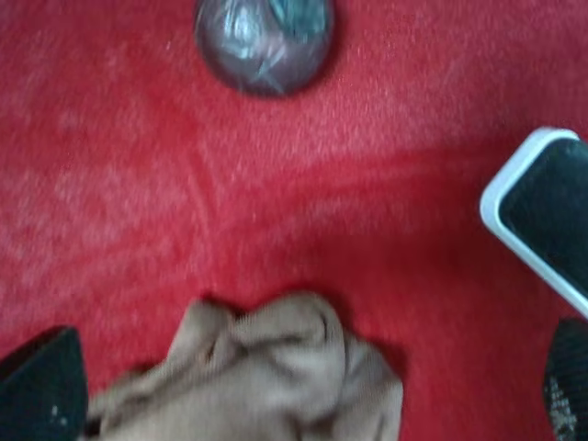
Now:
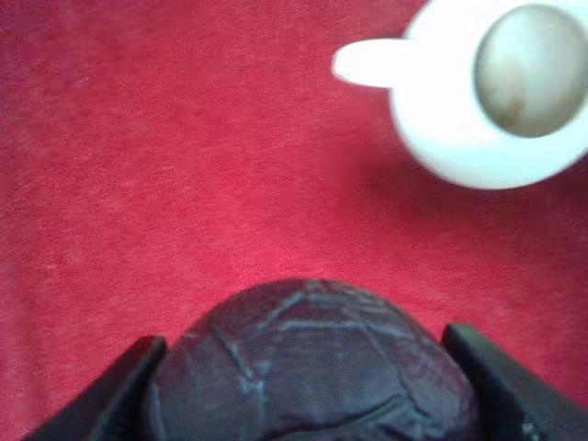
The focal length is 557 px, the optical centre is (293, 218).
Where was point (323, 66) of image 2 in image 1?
out of view
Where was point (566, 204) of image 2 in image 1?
out of view
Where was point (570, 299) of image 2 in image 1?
out of view
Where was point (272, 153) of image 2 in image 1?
out of view
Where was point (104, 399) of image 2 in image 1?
on the gripper
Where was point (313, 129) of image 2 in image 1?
out of view
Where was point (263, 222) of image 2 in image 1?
out of view
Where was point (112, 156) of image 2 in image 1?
out of view
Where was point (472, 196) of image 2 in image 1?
out of view
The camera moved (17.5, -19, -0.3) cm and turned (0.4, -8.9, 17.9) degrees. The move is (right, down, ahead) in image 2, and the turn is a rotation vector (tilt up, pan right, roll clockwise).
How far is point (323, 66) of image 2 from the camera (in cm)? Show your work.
In image 1: out of view, so can't triangulate
Depth by eye ≈ 25.9 cm
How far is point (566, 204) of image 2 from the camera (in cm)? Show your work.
In image 1: out of view, so can't triangulate
Depth by eye ≈ 27.1 cm
